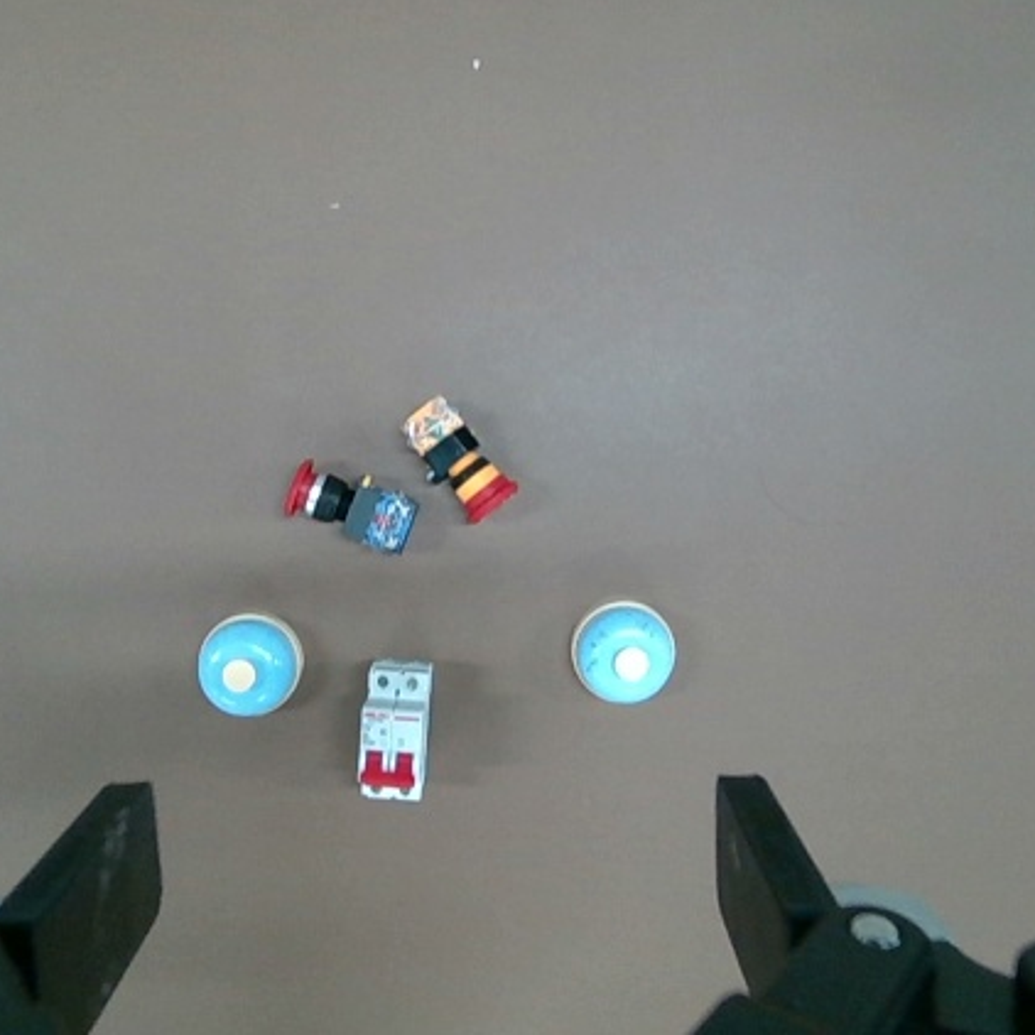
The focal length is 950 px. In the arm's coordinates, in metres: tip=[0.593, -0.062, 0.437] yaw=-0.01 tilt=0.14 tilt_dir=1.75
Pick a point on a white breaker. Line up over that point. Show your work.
White breaker: at (391, 759)
Where the gripper would land: (494, 556)
Gap right in the image ≈ -0.058 m
Gap up in the image ≈ -0.109 m
Image right, in the arm's axes = (cos(yaw), sin(yaw)) = (cos(-0.01), sin(-0.01)) = (1.000, -0.010)
Image up, in the arm's axes = (-sin(yaw), cos(yaw)) = (0.010, 1.000)
Move = gap right × image right + gap up × image up = -0.058 × (1.000, -0.010) + (-0.109) × (0.010, 1.000) = (-0.059, -0.108) m
Goal = tip + move = (0.593, -0.062) + (-0.059, -0.108) = (0.534, -0.170) m
Distance to move = √((-0.059)² + (-0.108)²) = 0.123 m
Lined up to begin with (within 0.02 m)? 0.123 ≥ 0.02, so no
